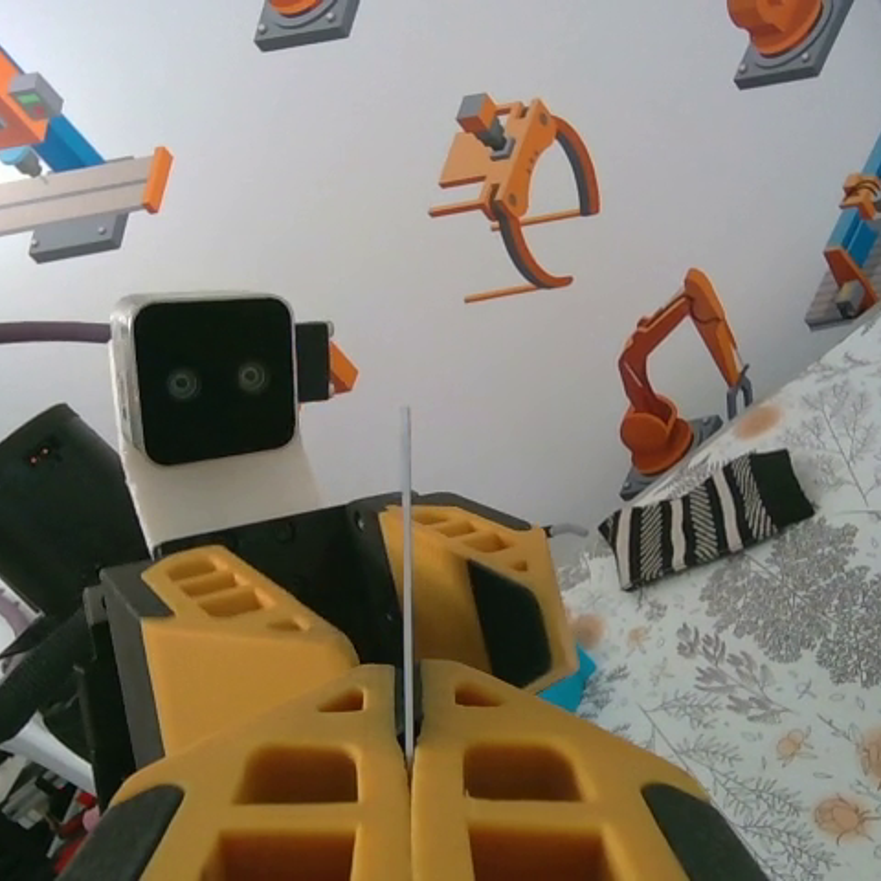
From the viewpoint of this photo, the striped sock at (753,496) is 20.5 inches away.
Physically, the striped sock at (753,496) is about 5.6 inches in length.
